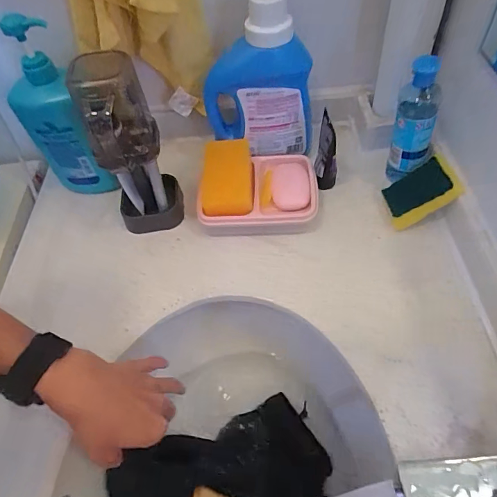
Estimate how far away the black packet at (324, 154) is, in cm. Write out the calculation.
Endpoints: (325, 107), (326, 190)
Physical span ≈ 10.9 cm
Span in the image = √((326 − 325)² + (190 − 107)²) = 83 px
Focal length ≈ 390 px
Depth = focal length × physical span ÷ span in the image = 390 × 10.9 ÷ 83 = 51.2 cm
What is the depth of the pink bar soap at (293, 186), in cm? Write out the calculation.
Endpoints: (290, 162), (290, 211)
Physical span ≈ 6.6 cm
Span in the image = 211 − 162 = 49 px
Depth = focal length × physical span ÷ span in the image = 390 × 6.6 ÷ 49 = 52.5 cm
